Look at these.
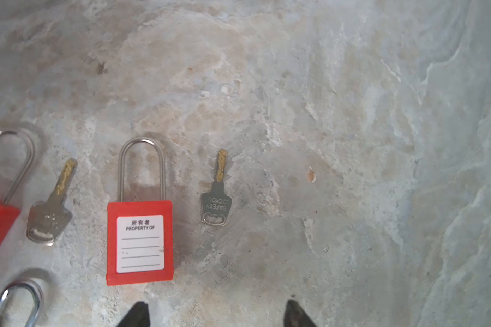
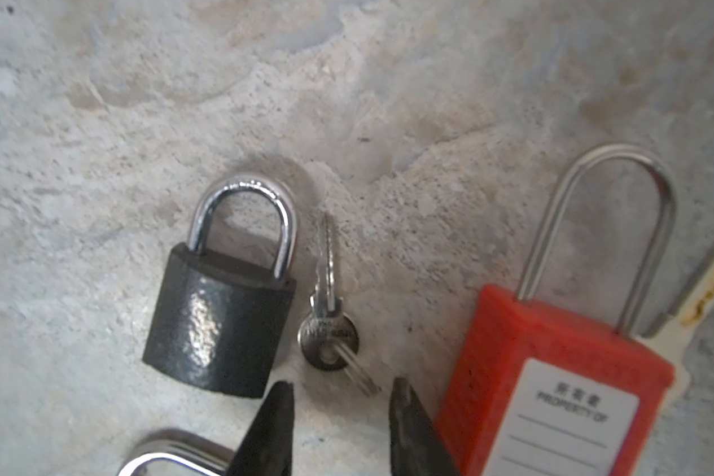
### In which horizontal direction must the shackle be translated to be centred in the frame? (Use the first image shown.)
right

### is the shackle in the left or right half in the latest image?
right

